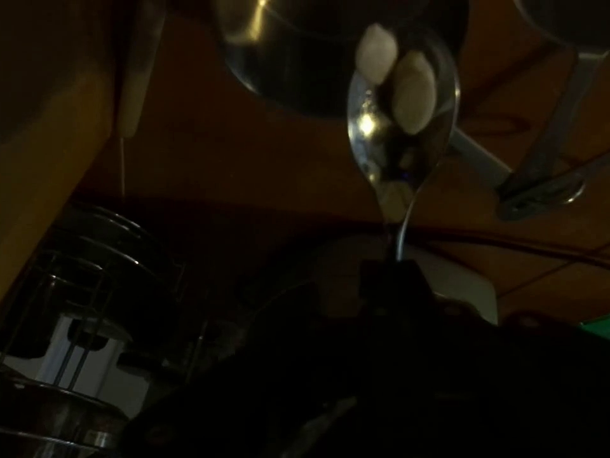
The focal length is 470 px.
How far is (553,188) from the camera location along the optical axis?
207 millimetres

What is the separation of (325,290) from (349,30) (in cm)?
17.4

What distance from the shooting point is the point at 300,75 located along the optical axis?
0.628 ft

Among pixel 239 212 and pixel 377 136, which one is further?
pixel 239 212

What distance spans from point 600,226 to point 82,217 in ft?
1.179

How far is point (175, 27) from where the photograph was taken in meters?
0.219

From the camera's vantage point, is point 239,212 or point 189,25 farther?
point 239,212

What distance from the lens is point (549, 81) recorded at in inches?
8.04

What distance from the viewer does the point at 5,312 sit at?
401 millimetres

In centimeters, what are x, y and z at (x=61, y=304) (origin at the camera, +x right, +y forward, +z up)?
(-23.6, 45.4, -7.3)

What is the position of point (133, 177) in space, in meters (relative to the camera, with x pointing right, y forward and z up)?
(-0.124, 0.339, 0.037)

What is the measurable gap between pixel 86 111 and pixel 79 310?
1.087 feet

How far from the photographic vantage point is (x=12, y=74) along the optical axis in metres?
0.154

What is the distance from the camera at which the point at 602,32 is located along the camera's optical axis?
5.91 inches

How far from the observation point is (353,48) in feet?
0.668

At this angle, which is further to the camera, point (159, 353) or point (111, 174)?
point (159, 353)

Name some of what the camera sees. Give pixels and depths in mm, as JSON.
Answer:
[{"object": "cup", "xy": [281, 73], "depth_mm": 187}, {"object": "spoon", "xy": [399, 156], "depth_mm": 148}]

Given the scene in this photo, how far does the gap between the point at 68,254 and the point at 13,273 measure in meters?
0.157
